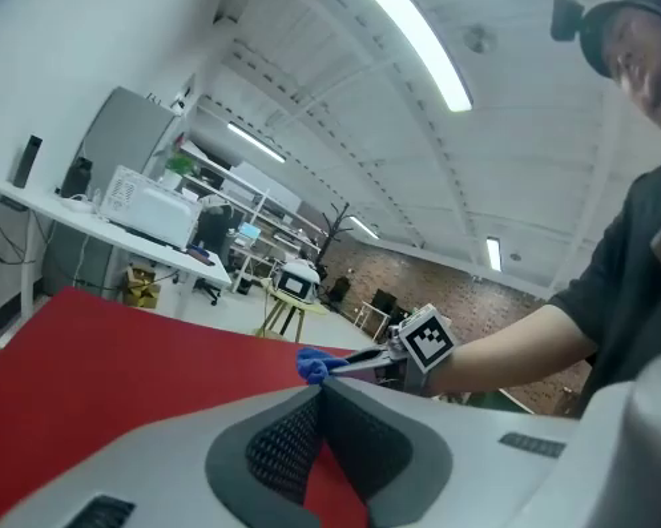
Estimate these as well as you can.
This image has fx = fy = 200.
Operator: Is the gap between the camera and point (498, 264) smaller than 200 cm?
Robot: no
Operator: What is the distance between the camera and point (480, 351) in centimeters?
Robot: 25 cm, roughly.
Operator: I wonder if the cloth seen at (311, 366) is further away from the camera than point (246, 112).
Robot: no
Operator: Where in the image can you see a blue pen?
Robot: This image doesn't seem to have a blue pen in it.
